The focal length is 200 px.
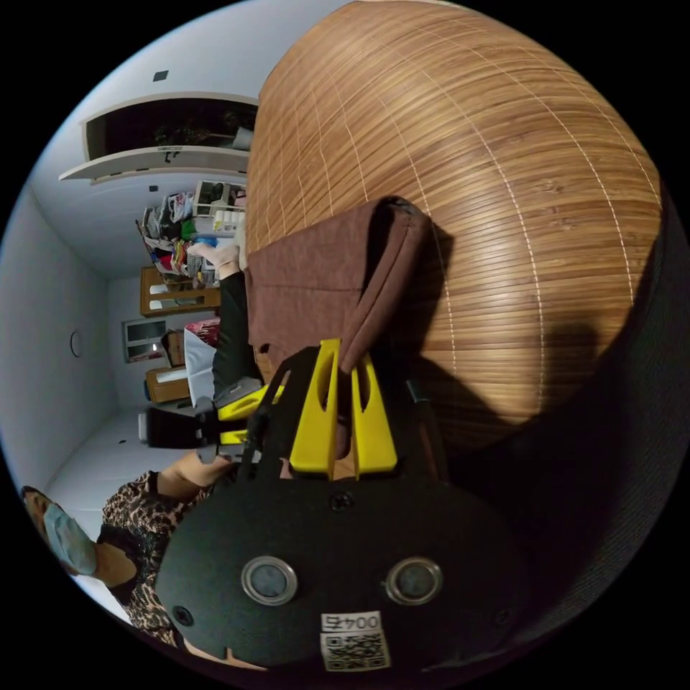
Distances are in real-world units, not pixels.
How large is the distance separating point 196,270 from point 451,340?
2992 mm

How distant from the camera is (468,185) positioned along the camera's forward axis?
10.0 cm

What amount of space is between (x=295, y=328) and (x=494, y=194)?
0.272 meters

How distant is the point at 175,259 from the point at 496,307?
3.030m

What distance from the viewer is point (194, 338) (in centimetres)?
125.2

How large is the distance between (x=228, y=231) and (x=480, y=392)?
2.875 metres

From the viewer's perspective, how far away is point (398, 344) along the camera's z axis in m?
0.179

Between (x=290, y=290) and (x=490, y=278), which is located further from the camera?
(x=290, y=290)

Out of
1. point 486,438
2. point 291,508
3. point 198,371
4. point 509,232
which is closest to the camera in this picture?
point 291,508

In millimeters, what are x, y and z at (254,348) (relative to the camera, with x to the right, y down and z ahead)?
(-267, 0, 545)

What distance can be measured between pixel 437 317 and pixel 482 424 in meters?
0.092

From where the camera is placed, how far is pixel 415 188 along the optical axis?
5.19 inches

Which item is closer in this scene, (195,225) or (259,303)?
(259,303)

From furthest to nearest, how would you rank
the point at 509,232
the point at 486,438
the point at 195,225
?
the point at 195,225
the point at 486,438
the point at 509,232

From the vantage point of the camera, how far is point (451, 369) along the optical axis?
0.144 meters

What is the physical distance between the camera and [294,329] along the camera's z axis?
0.947 feet

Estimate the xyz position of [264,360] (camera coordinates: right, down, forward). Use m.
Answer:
(-0.207, 0.028, 0.478)

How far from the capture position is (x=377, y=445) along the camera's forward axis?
66mm

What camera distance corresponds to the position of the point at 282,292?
0.304 m

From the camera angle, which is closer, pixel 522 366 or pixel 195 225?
pixel 522 366

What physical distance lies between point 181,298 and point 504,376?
496.3 cm

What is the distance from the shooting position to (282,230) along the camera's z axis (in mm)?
324

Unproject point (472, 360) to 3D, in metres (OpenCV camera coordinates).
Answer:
(0.093, 0.008, 0.131)
